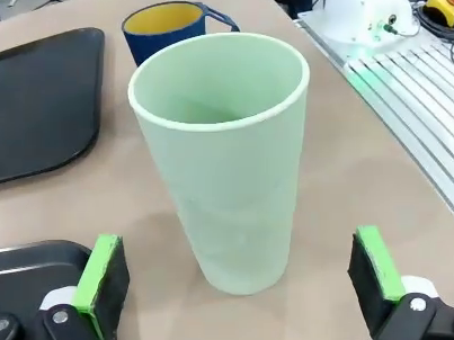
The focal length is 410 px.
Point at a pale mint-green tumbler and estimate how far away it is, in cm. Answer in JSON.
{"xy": [217, 99], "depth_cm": 24.3}
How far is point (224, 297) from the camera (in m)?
0.269
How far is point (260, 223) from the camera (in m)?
0.212
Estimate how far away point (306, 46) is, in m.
0.536
